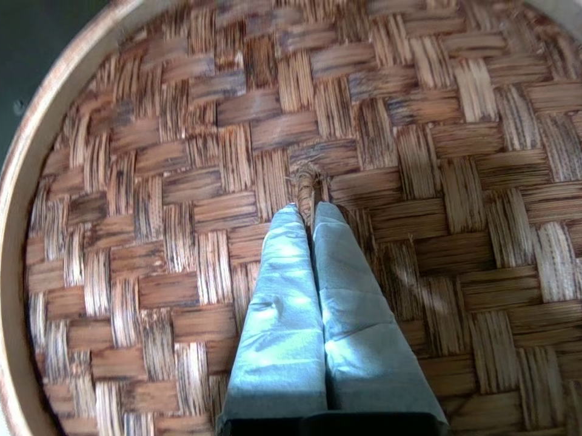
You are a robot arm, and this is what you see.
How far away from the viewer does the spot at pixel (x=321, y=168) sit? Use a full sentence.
The camera's distance to the spot at pixel (x=321, y=168) comes out to 147 mm.
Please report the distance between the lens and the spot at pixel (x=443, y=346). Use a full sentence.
The spot at pixel (x=443, y=346) has a depth from the camera of 135 mm.
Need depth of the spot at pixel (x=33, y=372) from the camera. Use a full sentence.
Seen from the camera, the spot at pixel (x=33, y=372) lies at a depth of 152 mm.
